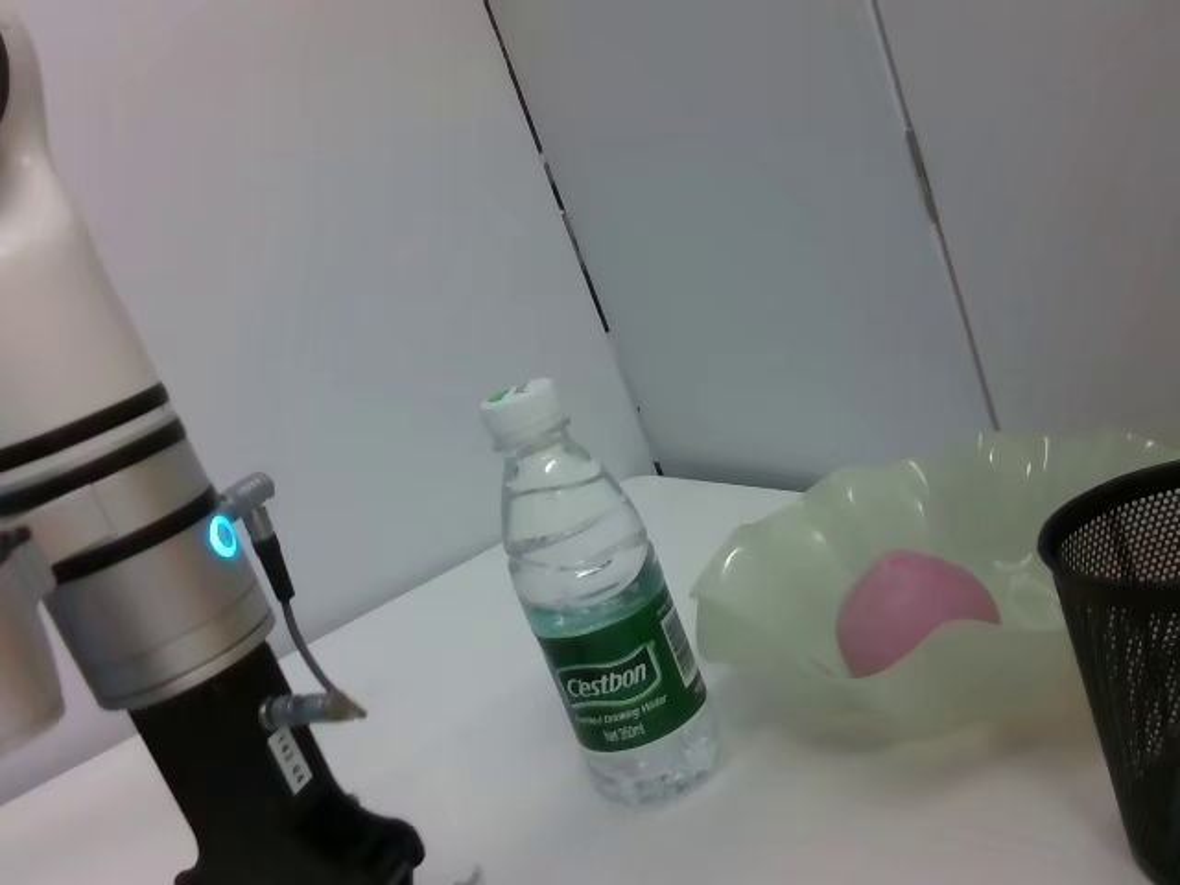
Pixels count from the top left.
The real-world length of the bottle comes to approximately 18.0 cm.
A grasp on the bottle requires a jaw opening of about 5.9 cm.
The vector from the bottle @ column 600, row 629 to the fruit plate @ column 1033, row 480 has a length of 23.7 cm.
